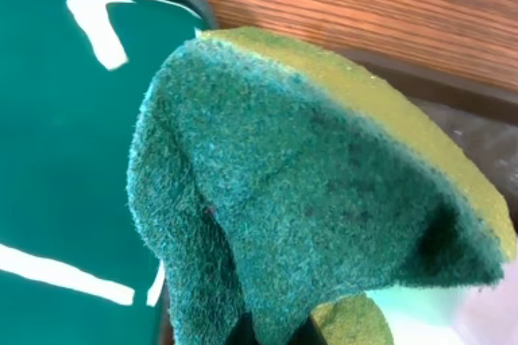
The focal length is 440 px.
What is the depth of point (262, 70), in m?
0.073
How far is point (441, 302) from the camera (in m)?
0.241
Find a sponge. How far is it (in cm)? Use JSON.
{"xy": [312, 200], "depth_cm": 7.6}
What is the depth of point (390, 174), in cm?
7.2
